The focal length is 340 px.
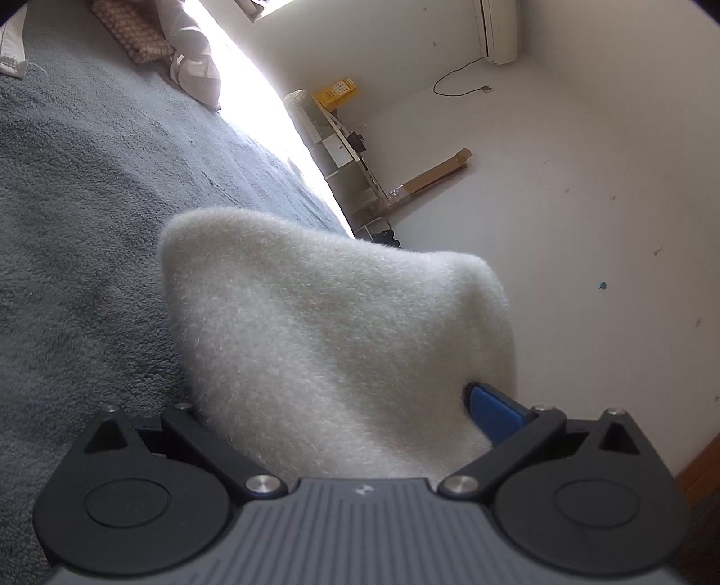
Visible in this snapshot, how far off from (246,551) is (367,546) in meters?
0.02

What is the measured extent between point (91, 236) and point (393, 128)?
2.63 m

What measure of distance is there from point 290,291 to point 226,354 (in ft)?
0.10

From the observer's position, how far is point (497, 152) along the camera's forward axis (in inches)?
79.90

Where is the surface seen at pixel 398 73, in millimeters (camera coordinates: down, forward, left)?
(-1822, 2142, -273)

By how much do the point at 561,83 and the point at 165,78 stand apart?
9.840 feet

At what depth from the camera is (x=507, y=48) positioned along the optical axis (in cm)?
199.8

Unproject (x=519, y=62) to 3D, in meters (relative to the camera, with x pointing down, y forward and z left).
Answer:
(-2.152, 2.128, -1.375)

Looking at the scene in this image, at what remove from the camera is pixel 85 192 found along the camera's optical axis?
10.9 cm

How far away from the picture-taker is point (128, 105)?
164mm

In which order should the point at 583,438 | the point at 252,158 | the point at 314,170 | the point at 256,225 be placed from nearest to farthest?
1. the point at 583,438
2. the point at 256,225
3. the point at 252,158
4. the point at 314,170

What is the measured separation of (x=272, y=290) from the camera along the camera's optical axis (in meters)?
0.11

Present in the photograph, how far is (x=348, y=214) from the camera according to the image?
2114 millimetres

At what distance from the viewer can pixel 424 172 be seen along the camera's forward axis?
2.17 metres

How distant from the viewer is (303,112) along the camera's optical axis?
6.595ft

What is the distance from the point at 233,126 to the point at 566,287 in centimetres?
190.1

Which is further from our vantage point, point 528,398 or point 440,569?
point 528,398

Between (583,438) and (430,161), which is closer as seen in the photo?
(583,438)

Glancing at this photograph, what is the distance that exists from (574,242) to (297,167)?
1.78 m

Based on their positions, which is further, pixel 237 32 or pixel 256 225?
pixel 237 32

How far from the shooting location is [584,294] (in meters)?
1.66

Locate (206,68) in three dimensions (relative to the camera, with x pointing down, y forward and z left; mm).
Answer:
(-303, 310, 199)

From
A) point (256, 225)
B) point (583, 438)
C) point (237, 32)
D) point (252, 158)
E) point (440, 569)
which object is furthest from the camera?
point (237, 32)
